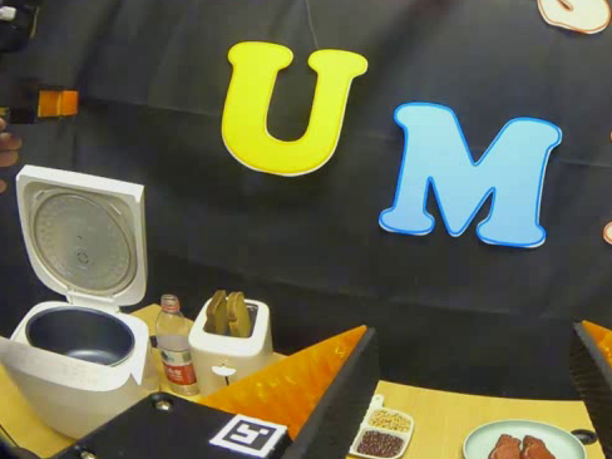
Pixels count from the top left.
**Question:** Report the depth difference of point <260, 230> with respect to the small bottle near <173, 346>. Give it in inches.
**Answer:** 10.8 inches

**Question:** Report the depth difference of point <153, 95> with respect to the white toaster near <231, 341>. Give it in inches.
**Answer:** 11.9 inches

**Question:** Report the depth difference of point <133, 109> with respect to point <580, 237>. Give it in inches.
**Answer:** 10.7 inches

**Question:** Report the depth difference of point <178, 346> with respect to point <223, 400>. Give it in inches.
**Answer:** 20.3 inches

**Question:** Could you estimate how far point <552, 345> is from the camera? Give it in inches.
**Answer:** 28.3 inches

**Question:** So how far is the small bottle near <173, 346> from the white toaster near <231, 341>? Give it in inches.
**Answer:** 4.3 inches

